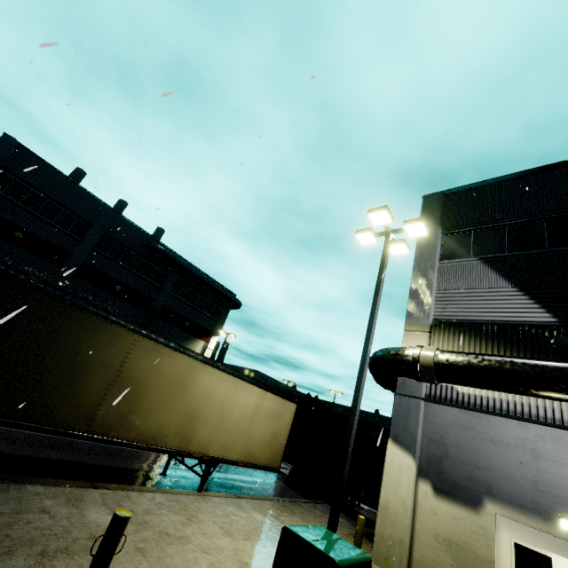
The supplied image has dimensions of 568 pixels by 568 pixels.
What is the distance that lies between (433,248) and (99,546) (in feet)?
44.9

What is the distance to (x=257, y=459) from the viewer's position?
34.8ft

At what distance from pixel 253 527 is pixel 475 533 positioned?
19.7ft

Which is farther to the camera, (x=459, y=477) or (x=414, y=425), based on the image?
(x=414, y=425)

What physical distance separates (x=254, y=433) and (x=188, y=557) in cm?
524

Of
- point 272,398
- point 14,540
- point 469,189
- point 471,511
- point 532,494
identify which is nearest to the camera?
point 14,540

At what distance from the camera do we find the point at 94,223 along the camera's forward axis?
25.5 meters

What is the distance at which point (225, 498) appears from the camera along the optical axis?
30.9ft

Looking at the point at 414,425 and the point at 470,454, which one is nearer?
the point at 470,454

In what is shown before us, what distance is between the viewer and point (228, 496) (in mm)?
9594

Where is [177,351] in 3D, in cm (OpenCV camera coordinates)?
(-318, 204, 852)

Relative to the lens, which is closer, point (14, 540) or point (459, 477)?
point (14, 540)

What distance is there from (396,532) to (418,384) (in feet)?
14.5

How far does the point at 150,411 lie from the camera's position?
7.86 m

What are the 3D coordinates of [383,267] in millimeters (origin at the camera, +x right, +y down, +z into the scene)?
(3334, -548, 9484)

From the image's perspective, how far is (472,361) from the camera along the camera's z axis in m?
8.38

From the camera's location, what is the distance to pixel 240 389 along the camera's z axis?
10219mm

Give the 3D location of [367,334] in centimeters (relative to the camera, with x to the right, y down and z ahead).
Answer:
(253, 151, 855)

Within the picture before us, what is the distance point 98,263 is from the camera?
25.5 metres

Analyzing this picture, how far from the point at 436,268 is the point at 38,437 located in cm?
1623

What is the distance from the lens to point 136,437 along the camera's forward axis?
755cm

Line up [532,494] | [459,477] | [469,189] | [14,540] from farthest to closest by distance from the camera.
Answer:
1. [469,189]
2. [459,477]
3. [532,494]
4. [14,540]

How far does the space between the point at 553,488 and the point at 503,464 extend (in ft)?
3.37
